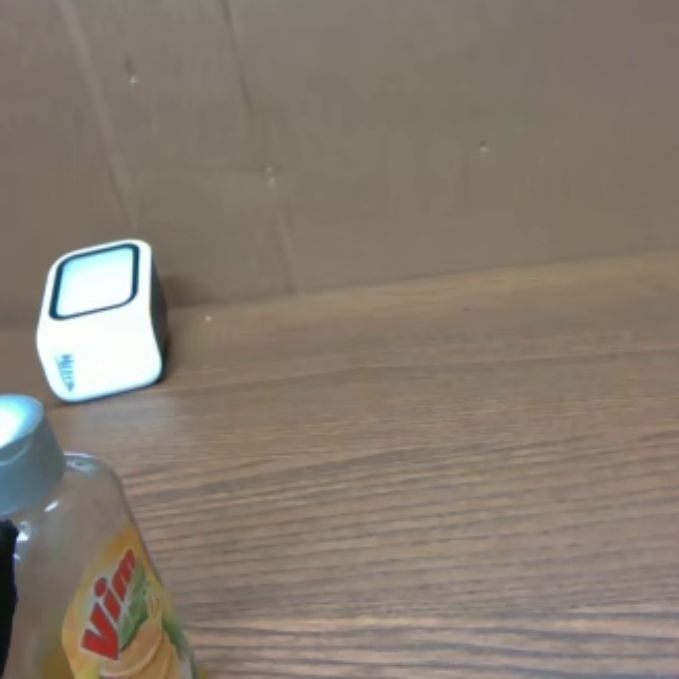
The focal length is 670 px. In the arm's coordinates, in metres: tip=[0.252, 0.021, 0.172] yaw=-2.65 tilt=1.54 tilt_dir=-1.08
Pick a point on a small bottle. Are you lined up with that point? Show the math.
Small bottle: at (98, 628)
Going straight down, the gripper lands: below the image
Gap right in the image ~ -0.103 m
Gap up in the image ~ 0.073 m
Image right, in the arm's axes = (cos(yaw), sin(yaw)) = (cos(-2.65), sin(-2.65)) = (-0.882, -0.472)
Image up, in the arm's axes = (-sin(yaw), cos(yaw)) = (0.472, -0.882)
Move = gap right * image right + gap up * image up = -0.103 * (-0.882, -0.472) + 0.073 * (0.472, -0.882) = (0.125, -0.016) m
New position = tip + move = (0.252, 0.021) + (0.125, -0.016) = (0.377, 0.005) m
Distance to move = sqrt(0.125**2 + (-0.016)**2) = 0.126 m
Lined up (within 0.02 m)? 0.126 >= 0.02, so no
